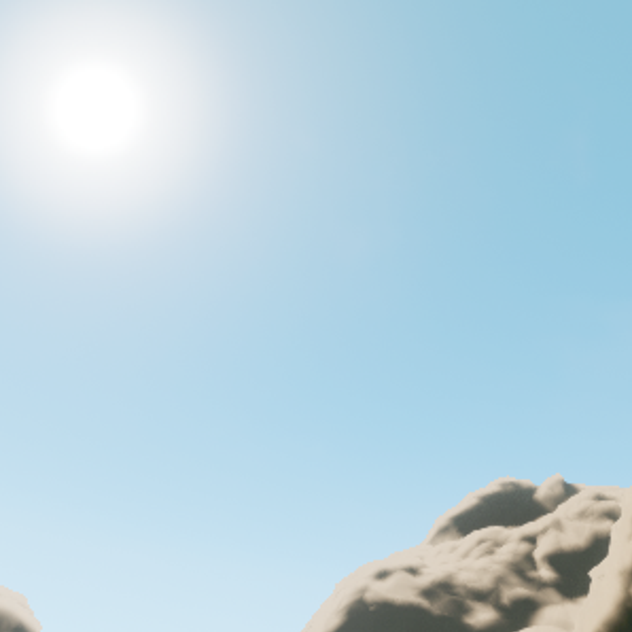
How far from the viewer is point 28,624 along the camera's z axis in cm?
7782

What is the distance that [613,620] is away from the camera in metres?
33.0

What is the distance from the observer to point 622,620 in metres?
32.9

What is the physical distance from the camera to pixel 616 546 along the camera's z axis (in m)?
36.1

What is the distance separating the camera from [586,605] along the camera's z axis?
3486 centimetres
